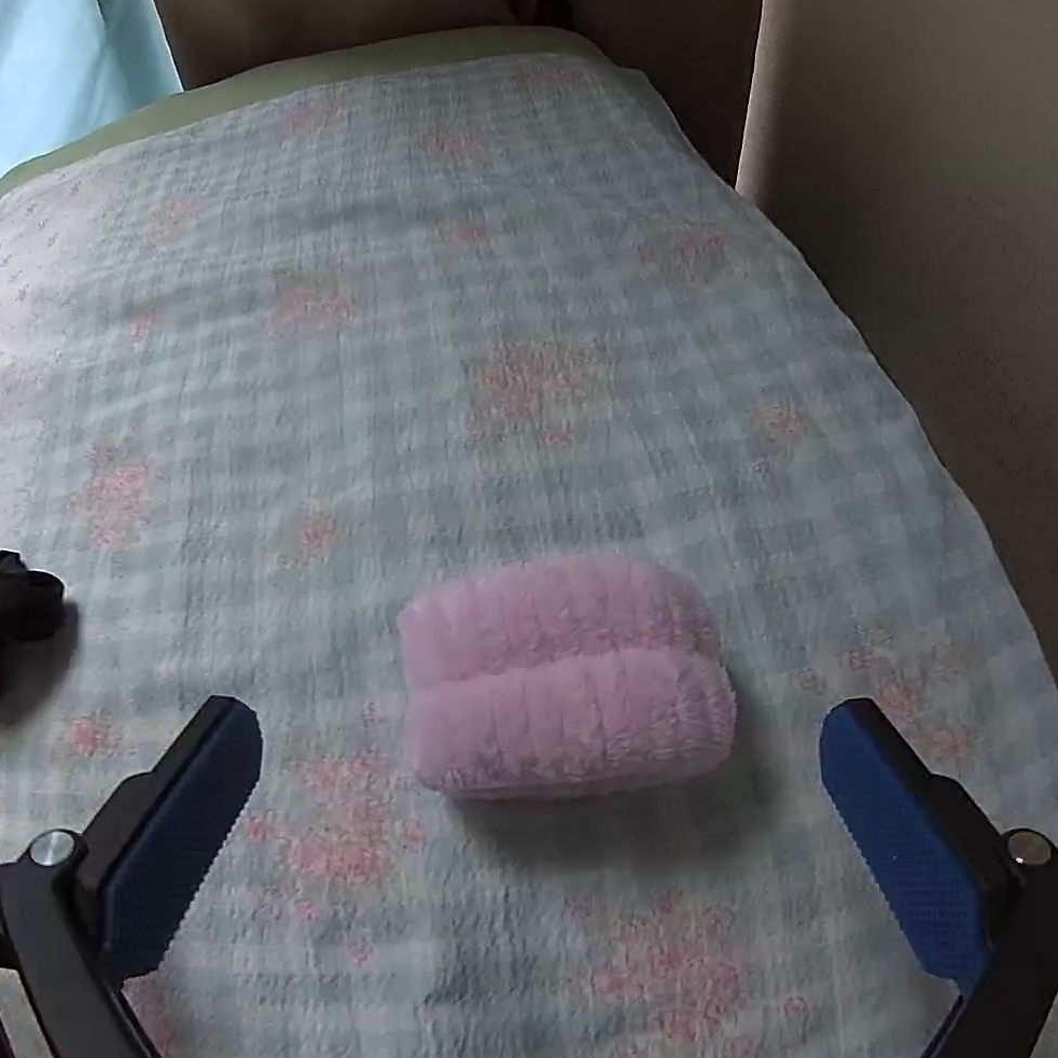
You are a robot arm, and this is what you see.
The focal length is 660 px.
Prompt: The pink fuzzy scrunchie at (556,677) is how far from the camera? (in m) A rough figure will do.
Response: The pink fuzzy scrunchie at (556,677) sits about 0.14 m away.

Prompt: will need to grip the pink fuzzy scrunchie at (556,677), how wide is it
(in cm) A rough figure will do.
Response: It's about 7 cm across.

